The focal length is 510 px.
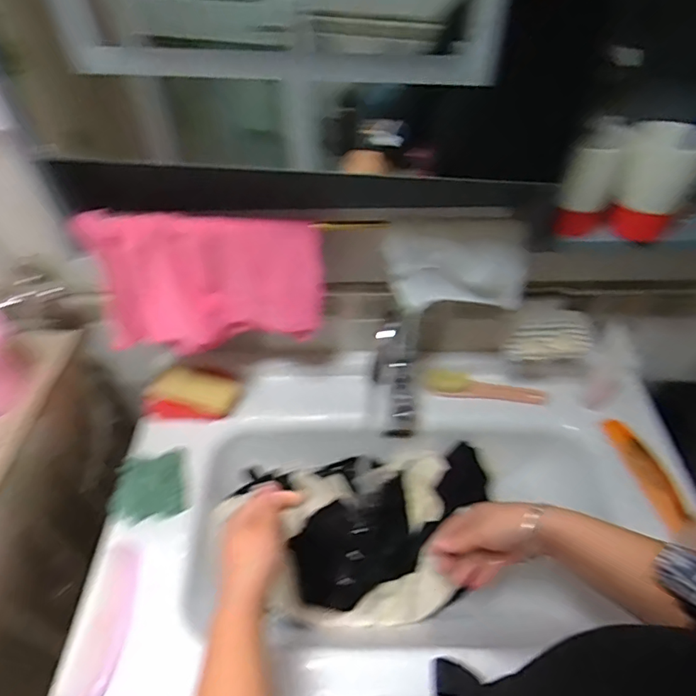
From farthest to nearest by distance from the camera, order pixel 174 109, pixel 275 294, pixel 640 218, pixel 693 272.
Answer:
pixel 174 109, pixel 693 272, pixel 275 294, pixel 640 218

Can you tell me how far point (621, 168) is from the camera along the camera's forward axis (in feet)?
1.718

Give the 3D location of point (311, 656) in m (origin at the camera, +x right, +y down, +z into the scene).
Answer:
(-0.043, 0.364, 0.597)

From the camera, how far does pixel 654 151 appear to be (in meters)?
0.490

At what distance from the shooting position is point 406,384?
816 millimetres

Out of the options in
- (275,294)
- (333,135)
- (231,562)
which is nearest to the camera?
(231,562)

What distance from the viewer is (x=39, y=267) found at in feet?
2.388

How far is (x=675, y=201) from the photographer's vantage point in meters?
0.592

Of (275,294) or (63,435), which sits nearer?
(275,294)

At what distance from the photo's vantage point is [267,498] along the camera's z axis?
1.656ft

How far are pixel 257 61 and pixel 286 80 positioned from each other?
4.28 inches

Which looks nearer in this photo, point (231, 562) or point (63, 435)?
point (231, 562)

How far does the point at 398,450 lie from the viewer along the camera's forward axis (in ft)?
2.758

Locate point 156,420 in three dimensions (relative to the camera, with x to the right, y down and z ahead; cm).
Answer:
(-30.5, 11.5, 80.4)

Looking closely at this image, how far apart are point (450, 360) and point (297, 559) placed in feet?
1.307

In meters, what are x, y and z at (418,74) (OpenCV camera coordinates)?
(0.182, -0.704, 1.301)

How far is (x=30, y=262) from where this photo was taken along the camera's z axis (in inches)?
28.52

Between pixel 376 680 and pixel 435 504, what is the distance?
0.248 m

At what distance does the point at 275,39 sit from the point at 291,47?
5.8 centimetres

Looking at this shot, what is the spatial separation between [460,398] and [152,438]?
499 millimetres

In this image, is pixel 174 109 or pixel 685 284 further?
pixel 174 109

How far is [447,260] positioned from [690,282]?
1.387 ft

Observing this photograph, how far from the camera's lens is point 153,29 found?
1.751 metres
